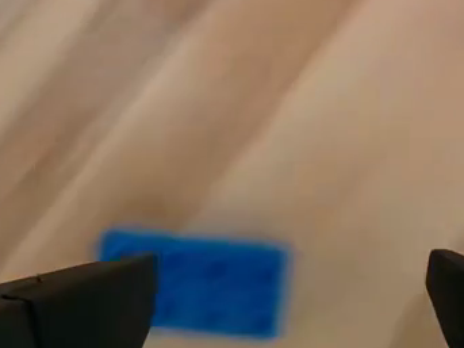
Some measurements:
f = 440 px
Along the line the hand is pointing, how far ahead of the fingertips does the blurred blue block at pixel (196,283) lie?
That'd be 4.2 cm.

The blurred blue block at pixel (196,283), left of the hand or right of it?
Going by the photo, left.

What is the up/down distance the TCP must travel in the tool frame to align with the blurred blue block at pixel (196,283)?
About 2.9 cm down.

